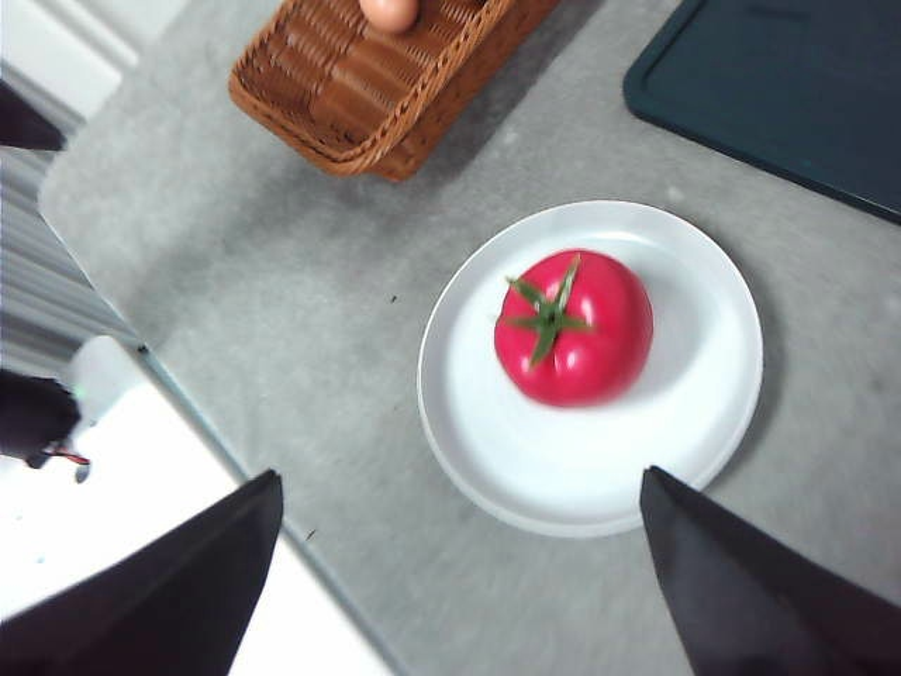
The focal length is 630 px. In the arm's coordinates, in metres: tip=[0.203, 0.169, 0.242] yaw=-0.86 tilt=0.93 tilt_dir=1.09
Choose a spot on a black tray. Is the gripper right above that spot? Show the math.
Black tray: pixel (786, 85)
Going straight down, the gripper lands at: (667, 591)
Error right in the image ~ 0.103 m
Error up in the image ~ 0.262 m
Image right, in the arm's axes = (cos(yaw), sin(yaw)) = (cos(-0.86), sin(-0.86)) = (0.652, -0.758)
Image up, in the arm's axes = (-sin(yaw), cos(yaw)) = (0.758, 0.652)
Move = error right * image right + error up * image up = 0.103 * (0.652, -0.758) + 0.262 * (0.758, 0.652) = (0.266, 0.093) m
Target = tip + move = (0.203, 0.169) + (0.266, 0.093) = (0.469, 0.262) m
Length of the move = sqrt(0.266**2 + 0.093**2) = 0.282 m
Lined up (within 0.02 m)? 0.282 >= 0.02, so no
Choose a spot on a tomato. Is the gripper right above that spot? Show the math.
Tomato: pixel (580, 355)
Going straight down, the gripper lands at: (667, 591)
Error right in the image ~ -0.016 m
Error up in the image ~ 0.099 m
Image right, in the arm's axes = (cos(yaw), sin(yaw)) = (cos(-0.86), sin(-0.86)) = (0.652, -0.758)
Image up, in the arm's axes = (-sin(yaw), cos(yaw)) = (0.758, 0.652)
Move = error right * image right + error up * image up = -0.016 * (0.652, -0.758) + 0.099 * (0.758, 0.652) = (0.065, 0.077) m
Target = tip + move = (0.203, 0.169) + (0.065, 0.077) = (0.268, 0.246) m
Length of the move = sqrt(0.065**2 + 0.077**2) = 0.101 m
Lined up (within 0.02 m)? 0.101 >= 0.02, so no
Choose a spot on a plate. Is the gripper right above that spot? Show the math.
Plate: pixel (552, 471)
Going straight down, the gripper lands at: (667, 591)
Error right in the image ~ -0.050 m
Error up in the image ~ 0.060 m
Image right, in the arm's axes = (cos(yaw), sin(yaw)) = (cos(-0.86), sin(-0.86)) = (0.652, -0.758)
Image up, in the arm's axes = (-sin(yaw), cos(yaw)) = (0.758, 0.652)
Move = error right * image right + error up * image up = -0.050 * (0.652, -0.758) + 0.060 * (0.758, 0.652) = (0.013, 0.077) m
Target = tip + move = (0.203, 0.169) + (0.013, 0.077) = (0.216, 0.246) m
Length of the move = sqrt(0.013**2 + 0.077**2) = 0.078 m
Lined up (within 0.02 m)? 0.078 >= 0.02, so no
